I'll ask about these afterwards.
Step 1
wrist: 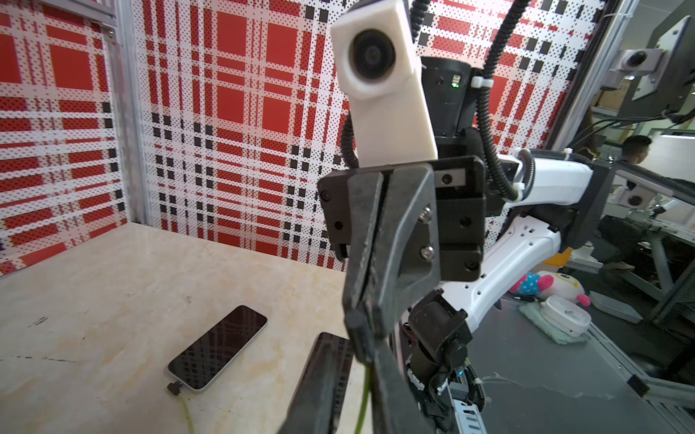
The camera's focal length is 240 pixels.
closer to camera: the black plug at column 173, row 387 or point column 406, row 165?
point column 406, row 165
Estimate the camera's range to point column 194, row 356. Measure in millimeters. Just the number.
375
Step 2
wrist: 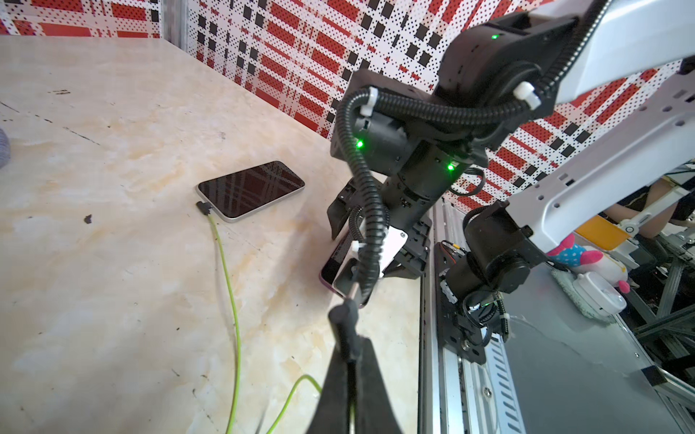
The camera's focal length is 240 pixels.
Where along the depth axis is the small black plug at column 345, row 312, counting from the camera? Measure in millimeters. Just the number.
75
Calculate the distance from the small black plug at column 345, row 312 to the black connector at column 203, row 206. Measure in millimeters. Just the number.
289
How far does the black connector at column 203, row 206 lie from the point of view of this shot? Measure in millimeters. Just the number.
299
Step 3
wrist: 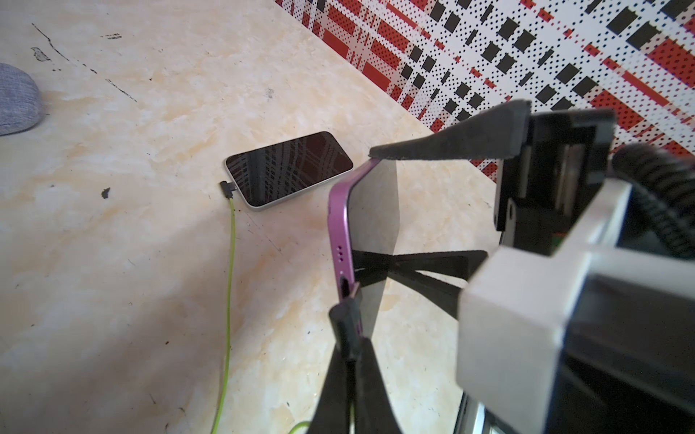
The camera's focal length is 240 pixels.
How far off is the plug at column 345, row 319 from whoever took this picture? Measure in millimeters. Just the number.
75
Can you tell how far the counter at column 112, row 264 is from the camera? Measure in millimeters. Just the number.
197
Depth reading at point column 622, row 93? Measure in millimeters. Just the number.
352
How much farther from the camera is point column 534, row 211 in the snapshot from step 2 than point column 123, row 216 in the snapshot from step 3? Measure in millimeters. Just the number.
78
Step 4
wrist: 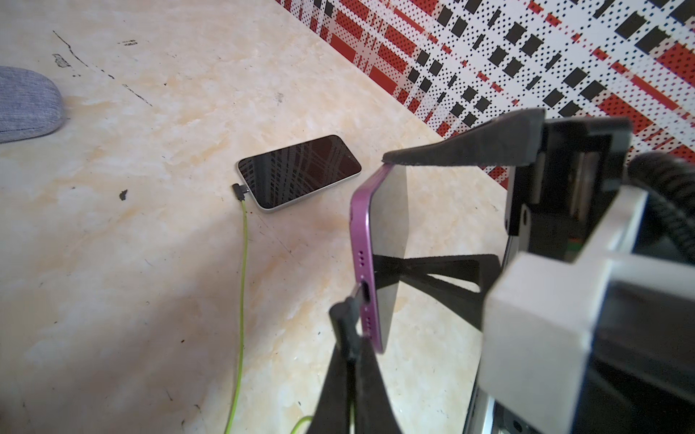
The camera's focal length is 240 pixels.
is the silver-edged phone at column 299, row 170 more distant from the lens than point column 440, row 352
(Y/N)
Y
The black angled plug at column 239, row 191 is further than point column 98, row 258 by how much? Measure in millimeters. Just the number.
67
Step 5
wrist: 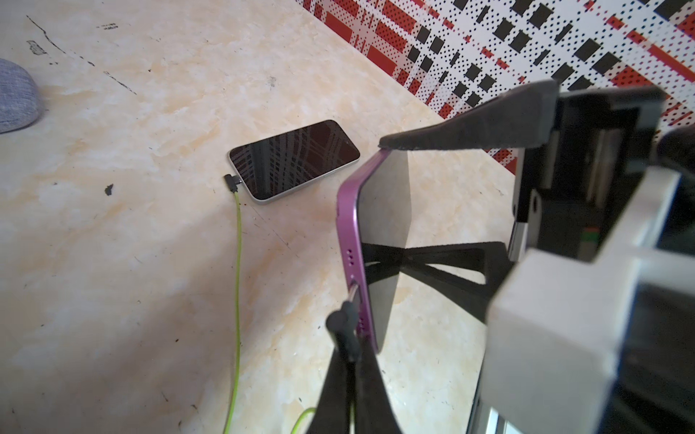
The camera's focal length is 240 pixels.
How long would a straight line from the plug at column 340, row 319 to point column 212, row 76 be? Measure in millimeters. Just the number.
359
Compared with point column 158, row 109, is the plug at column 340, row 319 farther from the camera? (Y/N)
N
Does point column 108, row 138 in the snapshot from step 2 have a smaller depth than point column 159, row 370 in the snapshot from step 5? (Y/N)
N
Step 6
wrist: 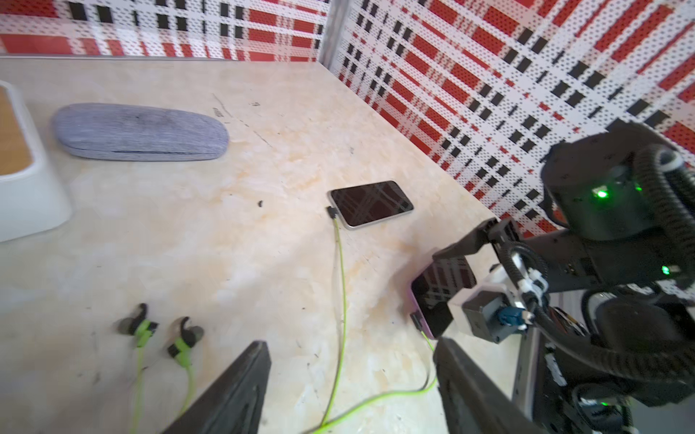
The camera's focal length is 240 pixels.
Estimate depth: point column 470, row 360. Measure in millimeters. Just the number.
81
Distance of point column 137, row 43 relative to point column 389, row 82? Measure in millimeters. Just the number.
535
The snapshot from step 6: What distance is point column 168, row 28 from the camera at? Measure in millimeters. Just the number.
452
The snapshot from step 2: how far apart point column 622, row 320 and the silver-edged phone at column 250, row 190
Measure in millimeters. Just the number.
935
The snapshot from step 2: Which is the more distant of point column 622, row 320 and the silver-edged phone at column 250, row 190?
point column 622, row 320
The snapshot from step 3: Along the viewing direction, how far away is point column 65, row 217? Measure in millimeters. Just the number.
201
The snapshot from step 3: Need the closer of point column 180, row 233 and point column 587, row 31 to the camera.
point column 180, row 233
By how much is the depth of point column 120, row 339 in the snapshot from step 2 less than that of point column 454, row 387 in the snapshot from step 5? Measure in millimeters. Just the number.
44
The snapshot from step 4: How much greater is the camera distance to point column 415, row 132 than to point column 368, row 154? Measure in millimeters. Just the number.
72
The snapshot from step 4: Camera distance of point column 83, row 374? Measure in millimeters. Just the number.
165
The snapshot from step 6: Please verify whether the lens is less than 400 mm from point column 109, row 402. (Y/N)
Y
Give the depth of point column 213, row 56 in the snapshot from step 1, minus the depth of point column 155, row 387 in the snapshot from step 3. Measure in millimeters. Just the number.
397
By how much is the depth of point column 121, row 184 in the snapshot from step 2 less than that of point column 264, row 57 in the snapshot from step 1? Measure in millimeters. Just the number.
286
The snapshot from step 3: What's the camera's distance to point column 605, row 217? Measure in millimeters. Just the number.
75
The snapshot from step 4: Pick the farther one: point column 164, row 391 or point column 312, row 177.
point column 312, row 177
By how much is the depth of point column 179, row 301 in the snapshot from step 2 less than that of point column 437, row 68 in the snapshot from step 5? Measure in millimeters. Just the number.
238
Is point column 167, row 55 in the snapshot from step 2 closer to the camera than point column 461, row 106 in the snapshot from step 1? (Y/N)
N
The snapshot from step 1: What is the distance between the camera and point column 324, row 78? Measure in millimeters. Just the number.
568
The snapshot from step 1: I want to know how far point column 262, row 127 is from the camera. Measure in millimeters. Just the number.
615
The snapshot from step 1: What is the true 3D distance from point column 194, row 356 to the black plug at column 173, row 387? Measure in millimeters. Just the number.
43
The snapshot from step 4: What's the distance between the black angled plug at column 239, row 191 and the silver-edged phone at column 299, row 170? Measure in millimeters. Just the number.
73
